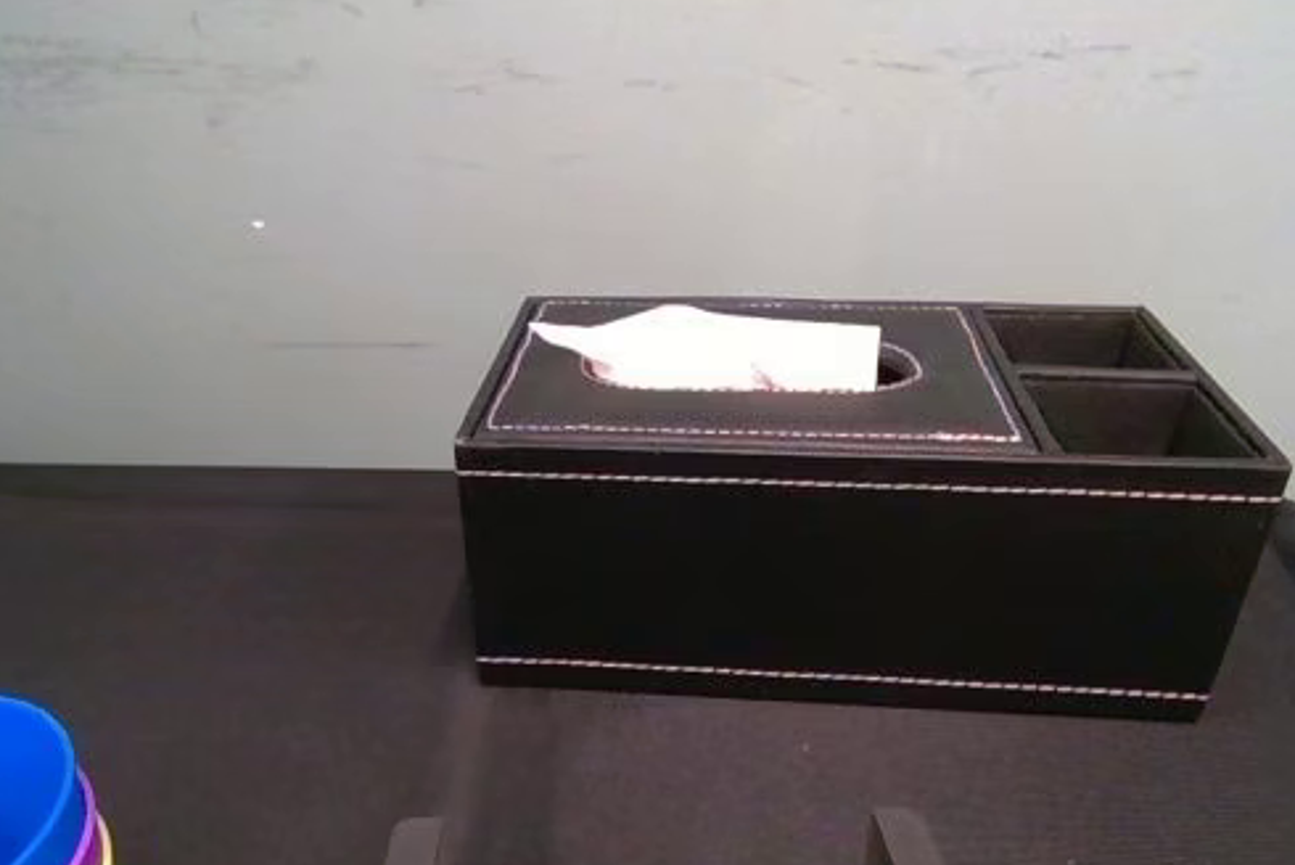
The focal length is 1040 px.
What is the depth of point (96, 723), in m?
0.354
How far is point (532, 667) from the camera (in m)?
0.357
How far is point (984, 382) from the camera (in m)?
0.336
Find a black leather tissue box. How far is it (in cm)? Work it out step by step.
Position in the image: (1024, 525)
Endpoints: (459, 477), (1270, 519)
Apparent size = √((1270 - 459)² + (519 - 477)²) = 812 px
True size ≈ 23.4 cm
Depth = focal length · true size / apparent size = 1040 · 23.4 / 812 = 30.0 cm
